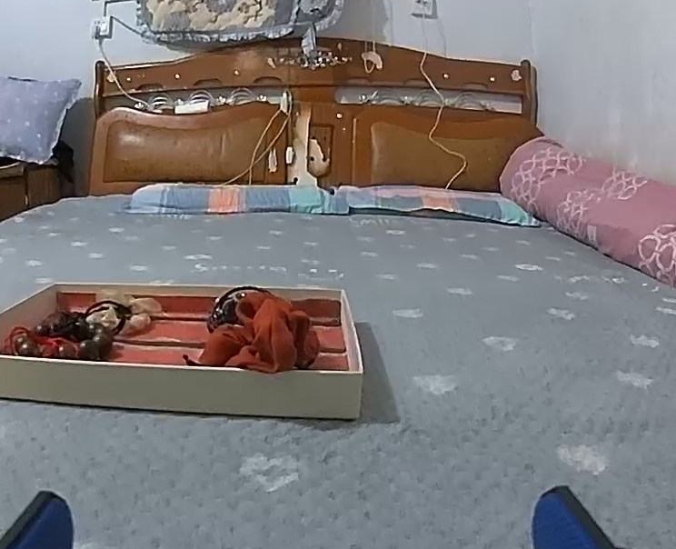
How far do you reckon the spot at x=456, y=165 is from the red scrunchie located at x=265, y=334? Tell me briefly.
176.7 centimeters or so.
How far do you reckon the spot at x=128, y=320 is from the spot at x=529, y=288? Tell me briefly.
55.5 centimeters or so.
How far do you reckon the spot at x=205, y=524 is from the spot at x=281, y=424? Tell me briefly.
11.5 centimeters or so.
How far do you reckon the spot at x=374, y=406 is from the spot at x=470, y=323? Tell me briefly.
25.3 centimeters or so.
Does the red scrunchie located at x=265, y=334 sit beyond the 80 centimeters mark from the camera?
No
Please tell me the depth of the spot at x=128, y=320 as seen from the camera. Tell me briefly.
Looks like 52.9 centimeters.
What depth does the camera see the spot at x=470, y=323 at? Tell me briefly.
About 60.6 centimeters.
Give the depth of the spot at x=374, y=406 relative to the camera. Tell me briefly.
Maybe 38.7 centimeters.
